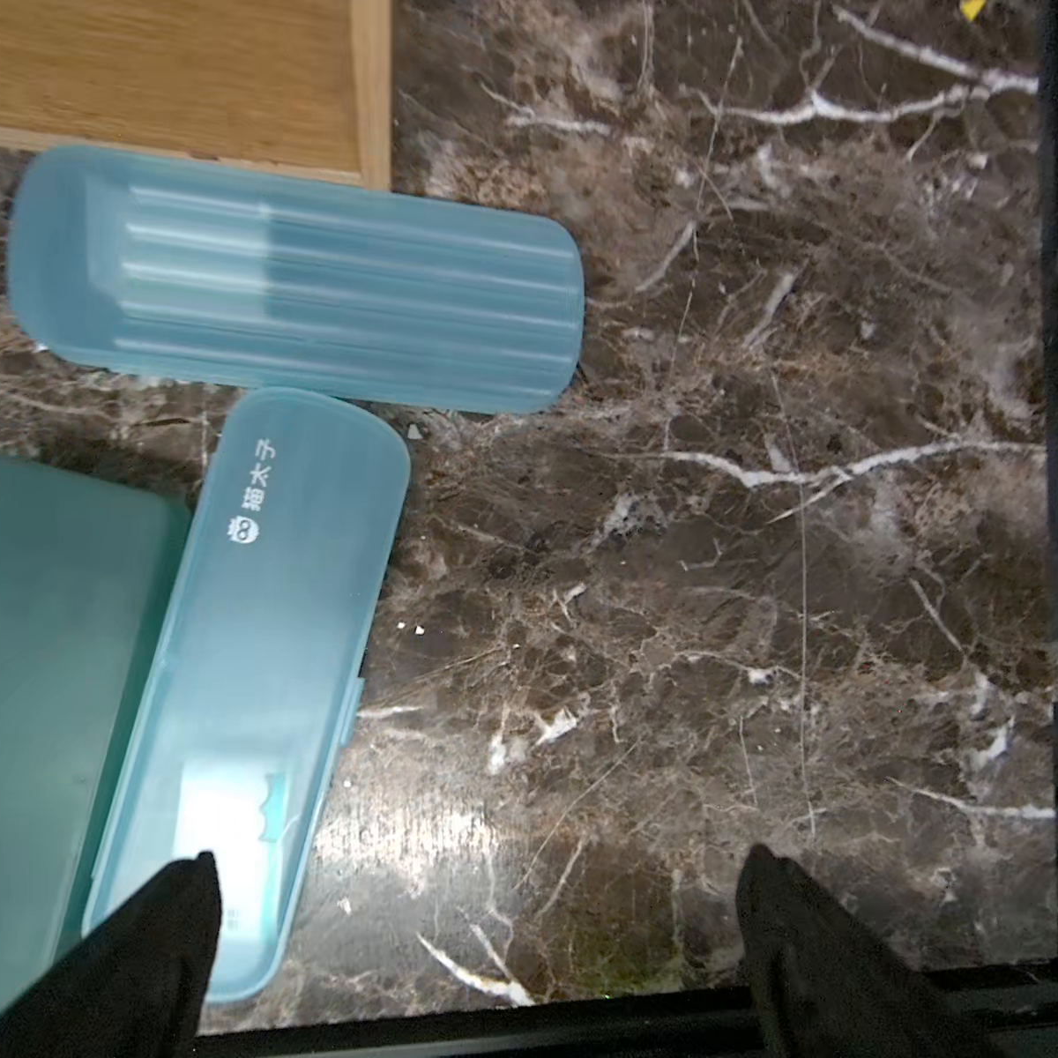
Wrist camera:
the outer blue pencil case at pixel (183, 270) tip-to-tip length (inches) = 8.4
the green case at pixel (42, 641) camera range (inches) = 8.2
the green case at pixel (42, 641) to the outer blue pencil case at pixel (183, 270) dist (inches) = 5.3
